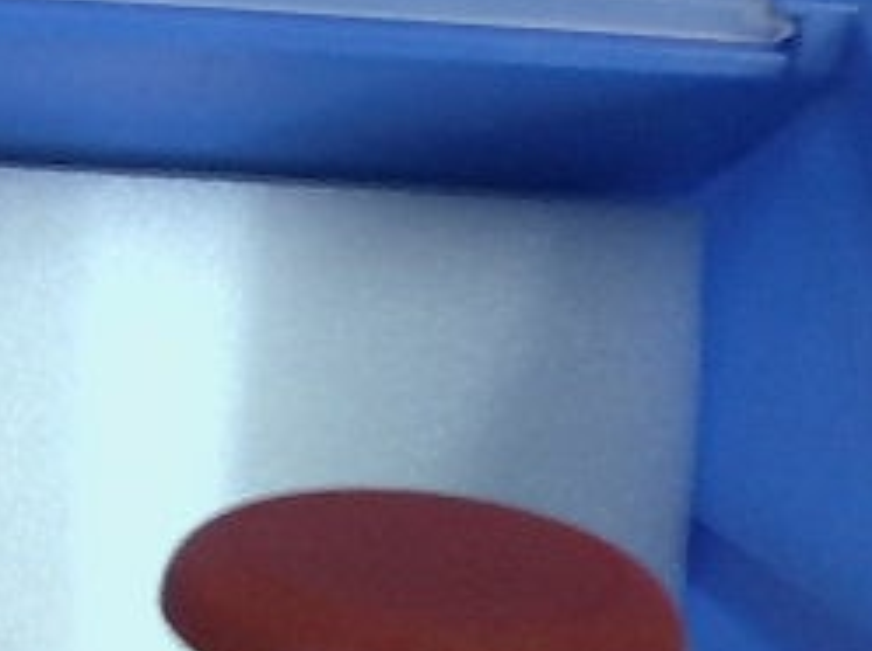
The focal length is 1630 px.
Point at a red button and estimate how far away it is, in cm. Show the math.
Pixel: (411, 631)
Edges: (176, 631), (681, 631)
Size in pixels = 681 − 176 = 505 px
Real size ≈ 4.3 cm
Distance from the camera = focal length × real size ÷ size in pixels = 1630 × 4.3 ÷ 505 = 13.9 cm
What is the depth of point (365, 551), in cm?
14.5
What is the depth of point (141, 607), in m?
0.265
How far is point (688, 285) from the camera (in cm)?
26.3
